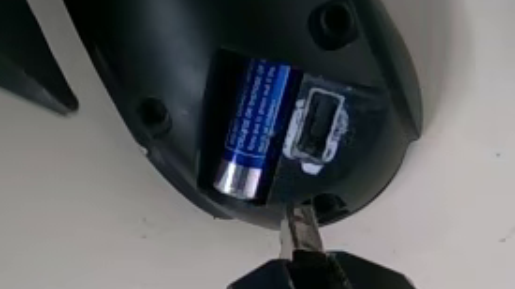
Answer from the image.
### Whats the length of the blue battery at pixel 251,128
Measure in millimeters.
28 mm

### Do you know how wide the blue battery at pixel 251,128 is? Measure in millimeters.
11 mm

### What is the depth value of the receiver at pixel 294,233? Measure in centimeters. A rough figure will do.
13 cm

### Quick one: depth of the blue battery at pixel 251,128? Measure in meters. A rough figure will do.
0.15 m

